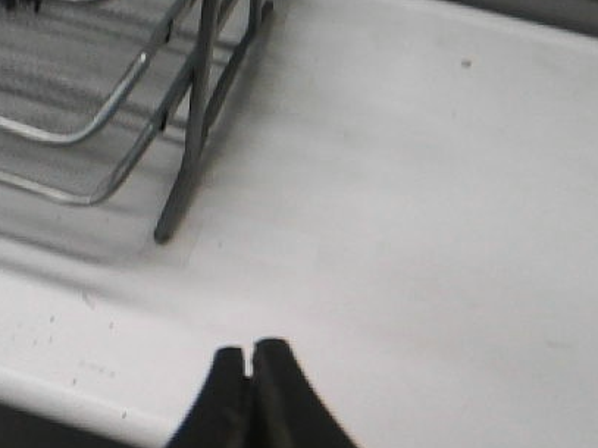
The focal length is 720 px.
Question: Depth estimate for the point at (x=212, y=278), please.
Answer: around 431 millimetres

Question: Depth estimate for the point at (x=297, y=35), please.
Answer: around 616 millimetres

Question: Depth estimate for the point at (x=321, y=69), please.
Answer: around 591 millimetres

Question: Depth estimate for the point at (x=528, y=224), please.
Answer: around 508 millimetres

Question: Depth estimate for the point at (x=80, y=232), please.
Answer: around 435 millimetres

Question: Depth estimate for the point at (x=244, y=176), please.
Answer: around 493 millimetres

